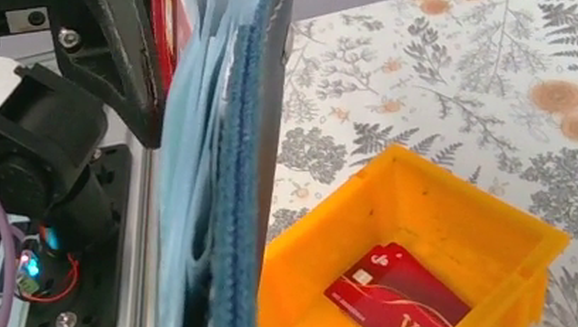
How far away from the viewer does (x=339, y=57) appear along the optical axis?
2.032 ft

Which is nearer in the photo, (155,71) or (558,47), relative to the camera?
(155,71)

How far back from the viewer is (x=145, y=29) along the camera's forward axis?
138mm

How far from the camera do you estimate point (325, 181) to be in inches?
19.92

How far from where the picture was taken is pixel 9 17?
0.618ft

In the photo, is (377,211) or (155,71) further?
(377,211)

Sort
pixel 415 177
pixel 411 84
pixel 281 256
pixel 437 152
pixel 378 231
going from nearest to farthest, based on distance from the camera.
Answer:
1. pixel 281 256
2. pixel 415 177
3. pixel 378 231
4. pixel 437 152
5. pixel 411 84

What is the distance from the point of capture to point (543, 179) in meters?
0.47

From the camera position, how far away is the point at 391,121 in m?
0.54

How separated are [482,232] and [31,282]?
0.32 metres

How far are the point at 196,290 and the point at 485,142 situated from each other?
0.47 meters

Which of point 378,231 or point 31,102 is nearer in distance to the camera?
point 31,102

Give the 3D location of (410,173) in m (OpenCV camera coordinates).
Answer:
(0.075, 0.006, 0.402)

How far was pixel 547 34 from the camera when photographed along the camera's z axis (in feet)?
1.94

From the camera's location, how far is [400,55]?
23.84 inches

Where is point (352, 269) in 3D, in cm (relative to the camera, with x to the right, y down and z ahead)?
(4.0, 7.1, 41.8)

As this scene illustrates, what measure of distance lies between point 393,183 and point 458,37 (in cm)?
25.4

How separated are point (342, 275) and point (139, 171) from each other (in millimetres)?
221

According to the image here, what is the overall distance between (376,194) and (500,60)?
24.1 cm

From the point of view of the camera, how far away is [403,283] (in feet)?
1.33

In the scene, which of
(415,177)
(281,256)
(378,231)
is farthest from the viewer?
(378,231)

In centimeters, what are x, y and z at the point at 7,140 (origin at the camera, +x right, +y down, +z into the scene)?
(-18.2, -1.5, 37.1)

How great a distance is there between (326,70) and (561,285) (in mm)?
290
